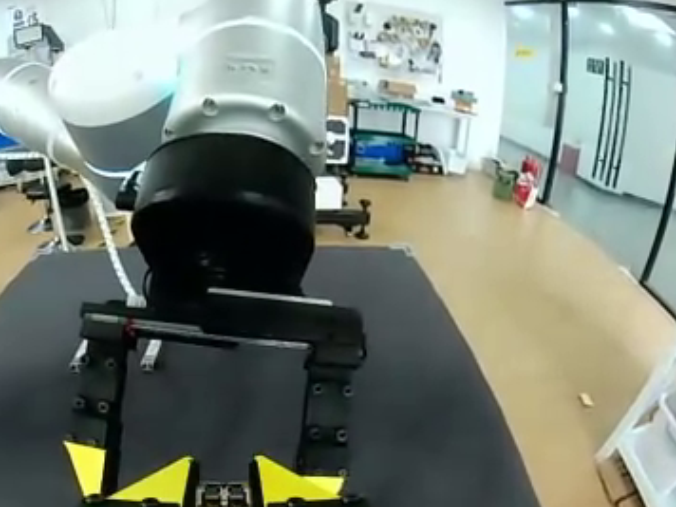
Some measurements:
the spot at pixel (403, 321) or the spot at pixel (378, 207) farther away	The spot at pixel (378, 207)
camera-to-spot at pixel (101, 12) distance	275 centimetres
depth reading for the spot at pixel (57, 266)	54 centimetres
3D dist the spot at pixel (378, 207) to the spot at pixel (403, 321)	253 centimetres
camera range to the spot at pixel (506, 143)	431 centimetres
